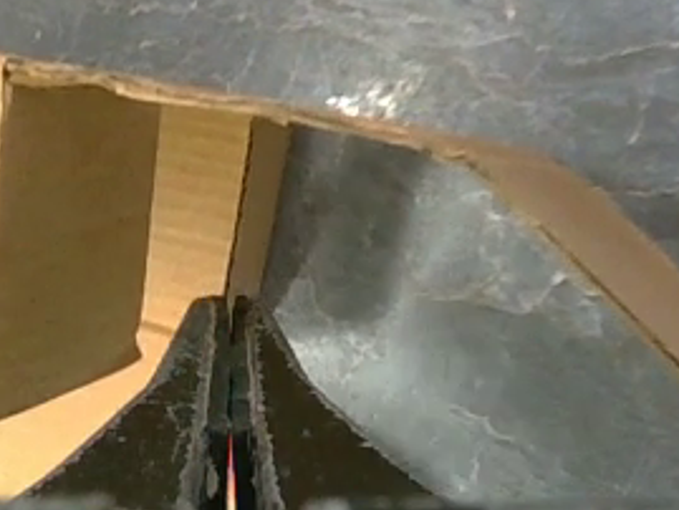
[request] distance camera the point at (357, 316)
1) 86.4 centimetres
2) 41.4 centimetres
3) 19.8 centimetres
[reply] 3)
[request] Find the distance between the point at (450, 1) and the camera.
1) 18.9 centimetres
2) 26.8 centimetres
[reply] 1)
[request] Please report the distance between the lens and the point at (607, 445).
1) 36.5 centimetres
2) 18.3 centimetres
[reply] 2)
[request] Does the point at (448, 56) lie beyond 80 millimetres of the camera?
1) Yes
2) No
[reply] 1)
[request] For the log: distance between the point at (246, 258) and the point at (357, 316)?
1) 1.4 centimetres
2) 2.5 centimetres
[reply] 2)
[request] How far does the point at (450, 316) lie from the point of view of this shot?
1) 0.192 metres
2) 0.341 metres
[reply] 1)
